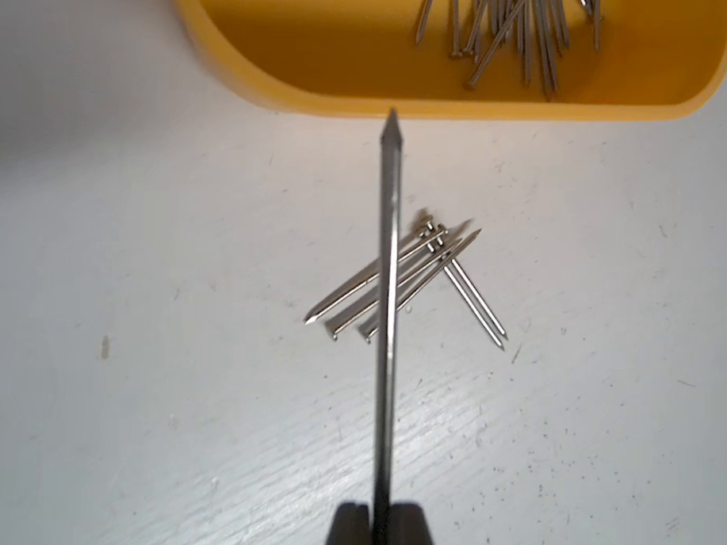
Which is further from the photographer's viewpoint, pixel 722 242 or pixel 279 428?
pixel 722 242

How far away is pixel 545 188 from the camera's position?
10.84 inches

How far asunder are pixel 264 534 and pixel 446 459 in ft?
0.292

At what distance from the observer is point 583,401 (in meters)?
0.296

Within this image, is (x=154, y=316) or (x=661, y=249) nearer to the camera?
(x=154, y=316)

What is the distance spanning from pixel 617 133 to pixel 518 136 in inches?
2.74

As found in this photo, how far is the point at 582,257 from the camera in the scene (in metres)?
0.288

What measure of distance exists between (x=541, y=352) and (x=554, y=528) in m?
0.090

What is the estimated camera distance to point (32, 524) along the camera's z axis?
20.3cm

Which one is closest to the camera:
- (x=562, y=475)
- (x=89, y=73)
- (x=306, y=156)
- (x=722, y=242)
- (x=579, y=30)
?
(x=89, y=73)

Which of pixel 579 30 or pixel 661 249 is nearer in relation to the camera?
pixel 579 30

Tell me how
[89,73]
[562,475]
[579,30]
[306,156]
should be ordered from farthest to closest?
[562,475] → [579,30] → [306,156] → [89,73]

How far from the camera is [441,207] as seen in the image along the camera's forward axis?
0.829 ft

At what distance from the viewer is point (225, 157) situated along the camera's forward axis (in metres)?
0.215

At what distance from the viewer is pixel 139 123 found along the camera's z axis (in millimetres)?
202

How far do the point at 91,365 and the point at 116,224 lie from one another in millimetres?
49

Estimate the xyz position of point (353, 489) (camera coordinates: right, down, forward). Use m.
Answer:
(-0.004, 0.090, 0.247)

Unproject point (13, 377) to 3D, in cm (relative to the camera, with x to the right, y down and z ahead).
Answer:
(-12.2, 3.3, 19.7)

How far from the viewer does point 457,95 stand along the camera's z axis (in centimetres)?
24.8

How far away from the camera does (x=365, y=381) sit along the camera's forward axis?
24.6 centimetres

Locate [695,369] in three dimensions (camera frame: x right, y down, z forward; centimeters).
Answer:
(20.8, 5.6, 32.8)

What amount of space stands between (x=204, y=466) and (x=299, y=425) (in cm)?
4.0

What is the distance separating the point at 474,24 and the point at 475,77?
2.4 cm
